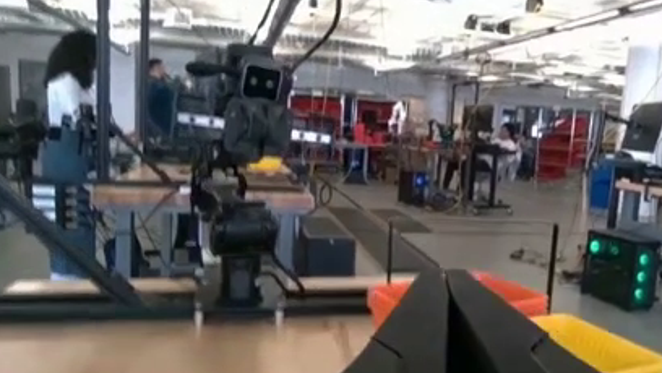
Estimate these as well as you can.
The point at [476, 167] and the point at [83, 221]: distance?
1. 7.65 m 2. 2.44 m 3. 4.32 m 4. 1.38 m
3.
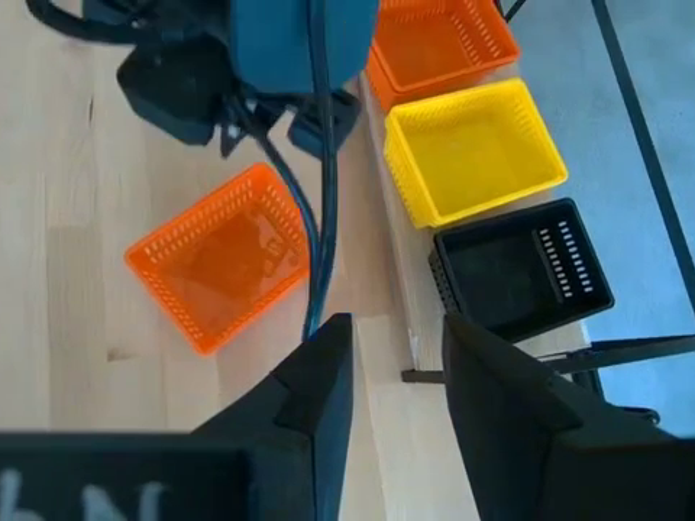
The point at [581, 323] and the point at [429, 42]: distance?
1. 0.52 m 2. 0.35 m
2.
